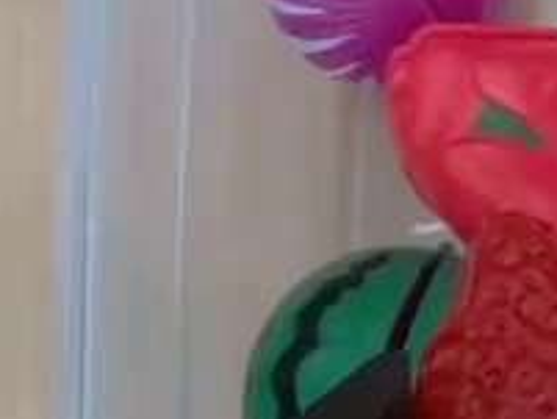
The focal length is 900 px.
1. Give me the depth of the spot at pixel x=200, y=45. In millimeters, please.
It's about 245 mm away.
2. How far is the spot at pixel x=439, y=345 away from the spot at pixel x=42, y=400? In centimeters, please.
Looks like 17.9 cm.
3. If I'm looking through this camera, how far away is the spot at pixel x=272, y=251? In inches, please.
Close to 9.1 in.
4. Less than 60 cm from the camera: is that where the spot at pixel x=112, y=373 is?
yes
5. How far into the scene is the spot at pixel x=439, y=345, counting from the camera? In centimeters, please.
The depth is 9.7 cm.
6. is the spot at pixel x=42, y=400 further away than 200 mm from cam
yes
